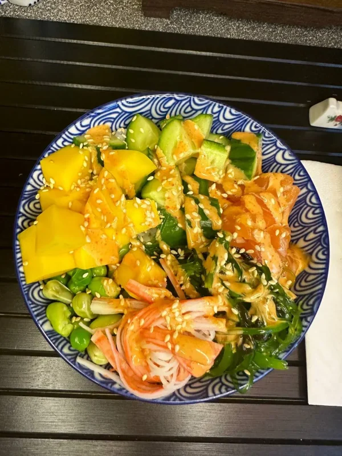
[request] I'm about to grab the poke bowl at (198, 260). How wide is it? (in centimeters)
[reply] 17.2 cm
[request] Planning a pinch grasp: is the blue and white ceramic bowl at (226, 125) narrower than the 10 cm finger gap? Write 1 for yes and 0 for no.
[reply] 0
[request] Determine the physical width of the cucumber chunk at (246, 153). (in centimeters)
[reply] 1.9 cm
